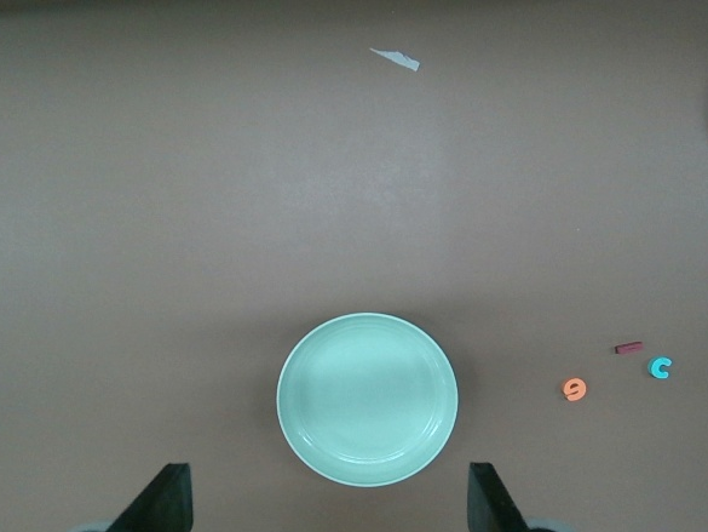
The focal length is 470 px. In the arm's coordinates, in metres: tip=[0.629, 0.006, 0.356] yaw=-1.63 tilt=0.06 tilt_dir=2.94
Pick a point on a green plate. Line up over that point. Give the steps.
Green plate: at (368, 399)
Spot straight below the gripper: (354, 304)
Error right in the picture ≈ 0.013 m
Error up in the picture ≈ -0.107 m
Picture right, in the arm's axes = (cos(yaw), sin(yaw)) = (cos(-1.63), sin(-1.63)) = (-0.059, -0.998)
Picture up, in the arm's axes = (-sin(yaw), cos(yaw)) = (0.998, -0.059)
Move = error right × picture right + error up × picture up = 0.013 × (-0.059, -0.998) + (-0.107) × (0.998, -0.059) = (-0.108, -0.007) m
Target = tip + move = (0.629, 0.006) + (-0.108, -0.007) = (0.521, -0.001) m
Distance to move = √((-0.108)² + (-0.007)²) = 0.108 m
Lined up already (within 0.02 m)? 0.108 ≥ 0.02, so no
